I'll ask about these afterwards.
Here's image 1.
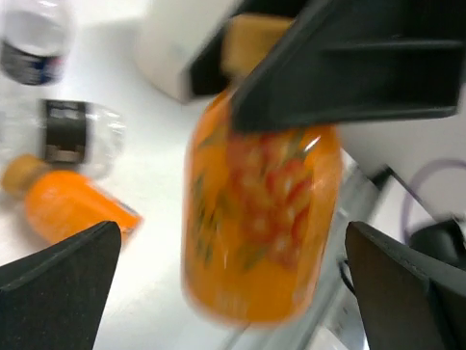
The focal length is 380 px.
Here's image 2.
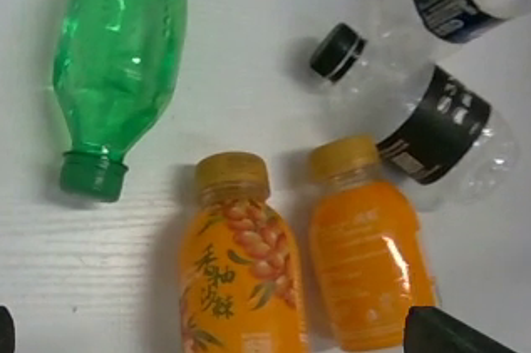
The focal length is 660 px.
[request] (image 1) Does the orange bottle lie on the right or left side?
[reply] left
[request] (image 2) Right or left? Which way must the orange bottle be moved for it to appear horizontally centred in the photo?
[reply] left
